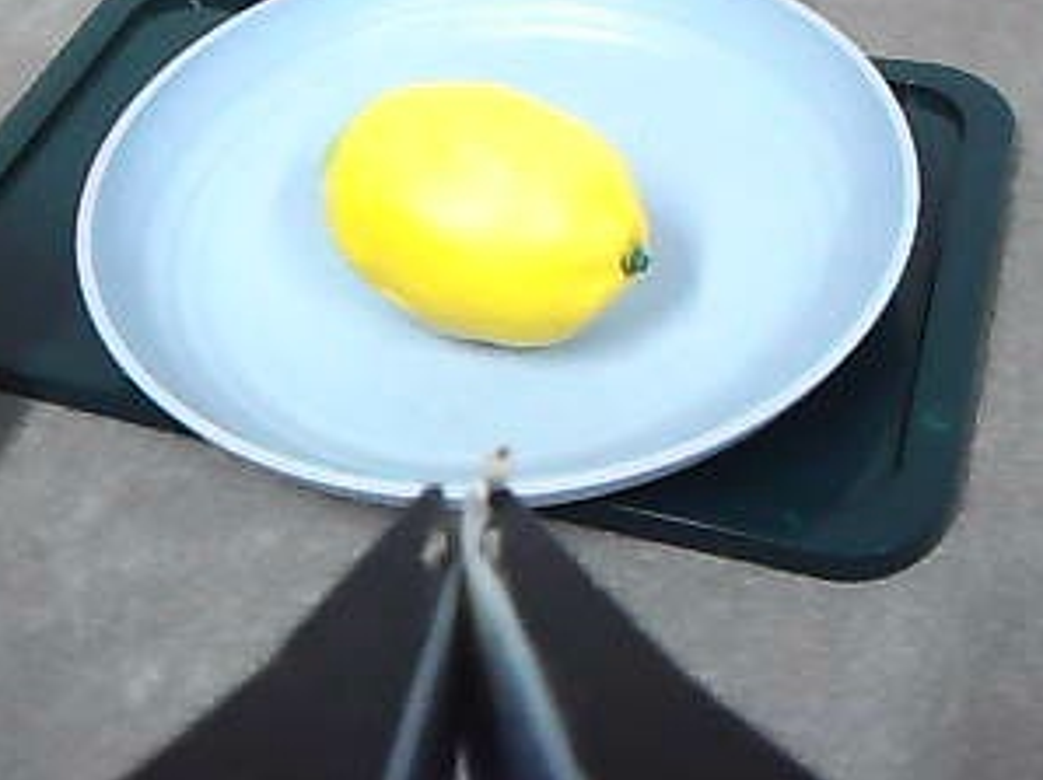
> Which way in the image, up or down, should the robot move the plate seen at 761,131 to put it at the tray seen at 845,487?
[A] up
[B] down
[B]
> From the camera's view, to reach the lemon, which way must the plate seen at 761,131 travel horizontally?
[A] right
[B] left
[B]
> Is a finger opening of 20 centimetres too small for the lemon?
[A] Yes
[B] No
[B]
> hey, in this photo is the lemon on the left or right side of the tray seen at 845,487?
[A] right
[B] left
[B]
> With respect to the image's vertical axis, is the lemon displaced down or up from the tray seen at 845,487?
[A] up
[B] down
[A]
